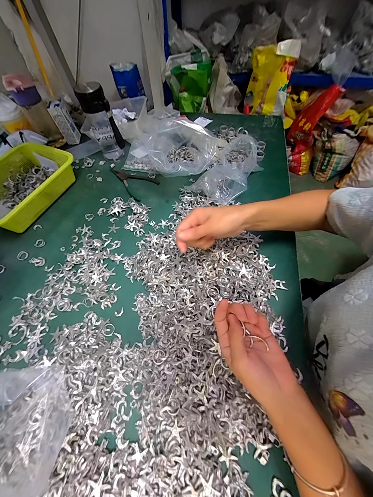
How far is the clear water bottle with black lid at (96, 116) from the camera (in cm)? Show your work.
Edges: (85, 82), (119, 159)
Actual span across the line of sight ≈ 24.2 cm
Apparent span = √((119 − 85)² + (159 − 82)²) = 84 px
Focal length ≈ 180 px
Distance = focal length × actual span / apparent span = 180 × 24.2 / 84 = 51.9 cm
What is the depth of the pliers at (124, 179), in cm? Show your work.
Edges: (110, 169), (159, 181)
Actual span across the line of sight ≈ 15.0 cm
Apparent span = √((159 − 110)² + (181 − 169)²) = 50 px
Distance = focal length × actual span / apparent span = 180 × 15.0 / 50 = 54.0 cm
